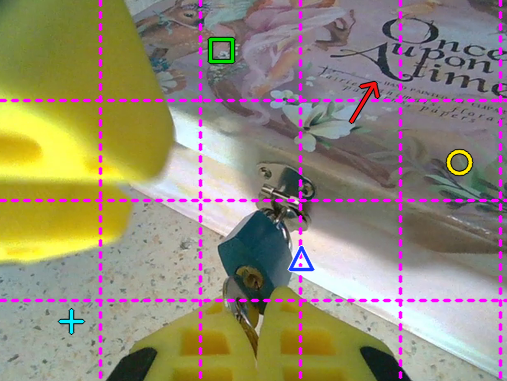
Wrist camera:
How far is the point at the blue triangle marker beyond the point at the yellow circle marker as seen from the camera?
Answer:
4.9 cm
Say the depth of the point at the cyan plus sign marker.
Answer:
15.5 cm
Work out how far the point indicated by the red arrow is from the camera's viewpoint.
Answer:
13.0 cm
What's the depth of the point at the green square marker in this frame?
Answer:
14.8 cm
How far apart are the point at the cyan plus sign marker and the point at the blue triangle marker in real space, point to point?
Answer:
11.7 cm
